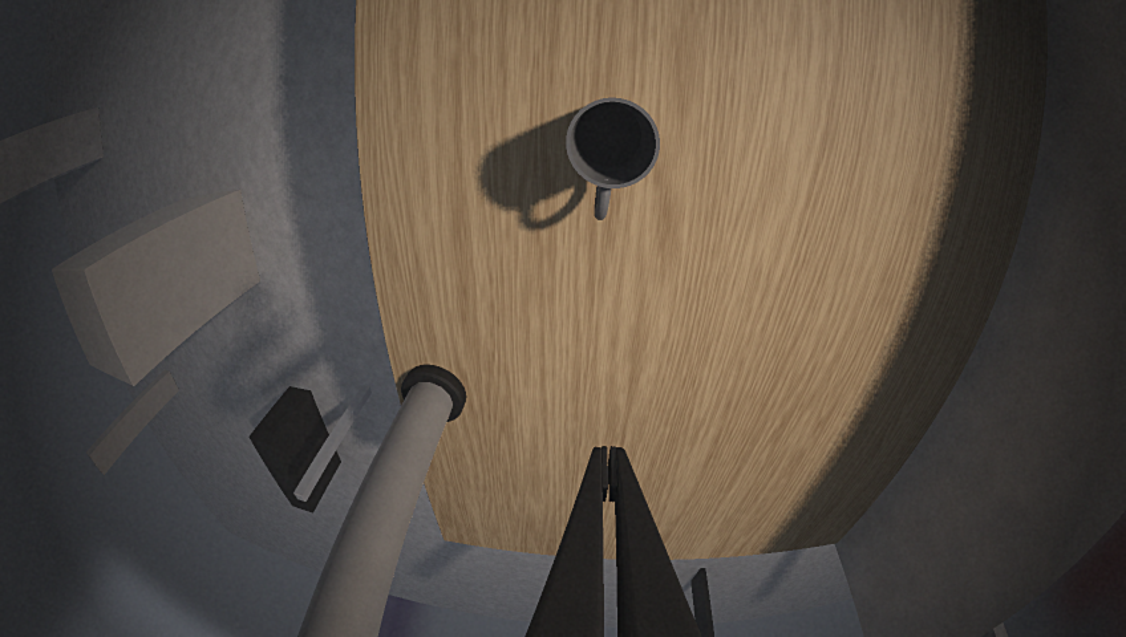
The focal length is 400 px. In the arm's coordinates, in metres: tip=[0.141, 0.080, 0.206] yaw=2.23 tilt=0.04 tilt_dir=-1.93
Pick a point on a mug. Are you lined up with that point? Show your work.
Mug: at (612, 146)
Spot straight below the gripper: (600, 217)
Offset right in the picture ~ 0.011 m
Offset up in the picture ~ 0.052 m
Picture right, in the arm's axes = (cos(yaw), sin(yaw)) = (cos(2.23), sin(2.23)) = (-0.612, 0.790)
Picture up, in the arm's axes = (-sin(yaw), cos(yaw)) = (-0.790, -0.612)
Move = offset right * picture right + offset up * picture up = 0.011 * (-0.612, 0.790) + 0.052 * (-0.790, -0.612) = (-0.048, -0.023) m
Target = tip + move = (0.141, 0.080) + (-0.048, -0.023) = (0.093, 0.057) m
Length of the move = sqrt((-0.048)**2 + (-0.023)**2) = 0.053 m
Lined up (within 0.02 m)? 0.053 >= 0.02, so no
